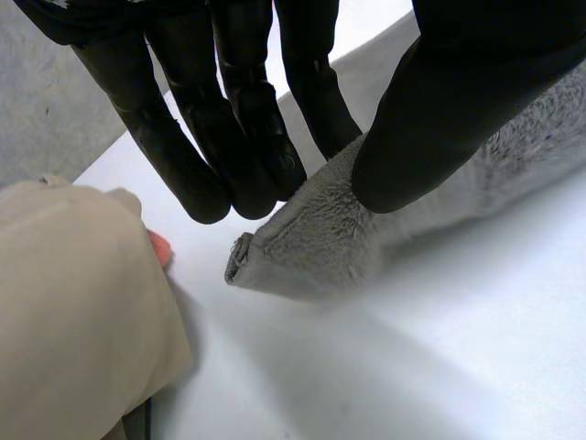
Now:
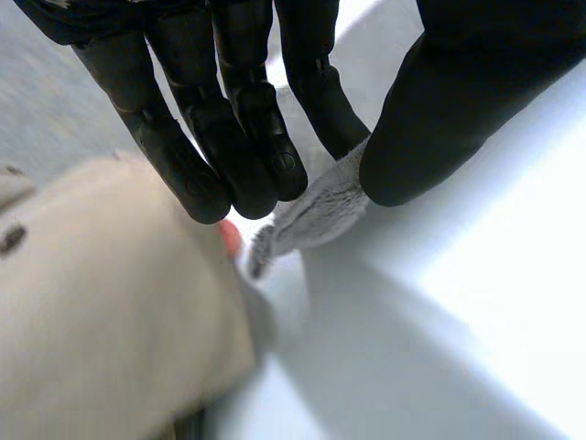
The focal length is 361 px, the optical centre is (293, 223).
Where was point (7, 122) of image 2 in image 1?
out of view
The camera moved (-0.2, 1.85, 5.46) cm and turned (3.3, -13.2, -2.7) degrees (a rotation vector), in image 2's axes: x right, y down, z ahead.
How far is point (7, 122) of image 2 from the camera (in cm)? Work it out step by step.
Same point in image 1: out of view, so can't triangulate
Depth by eye: about 50.0 cm
